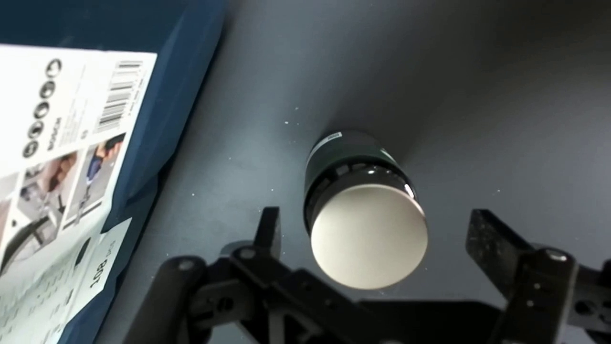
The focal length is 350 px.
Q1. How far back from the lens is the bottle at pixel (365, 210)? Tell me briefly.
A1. From the lens, the bottle at pixel (365, 210) is about 15.5 cm away.

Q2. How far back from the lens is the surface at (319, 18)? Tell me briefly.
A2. From the lens, the surface at (319, 18) is about 24.0 cm away.

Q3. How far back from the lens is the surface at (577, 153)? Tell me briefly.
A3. From the lens, the surface at (577, 153) is about 27.0 cm away.

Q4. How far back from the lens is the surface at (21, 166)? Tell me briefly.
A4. From the lens, the surface at (21, 166) is about 10.5 cm away.

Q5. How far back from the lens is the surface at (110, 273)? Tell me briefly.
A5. From the lens, the surface at (110, 273) is about 26.5 cm away.

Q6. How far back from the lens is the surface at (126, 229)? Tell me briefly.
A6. From the lens, the surface at (126, 229) is about 24.6 cm away.

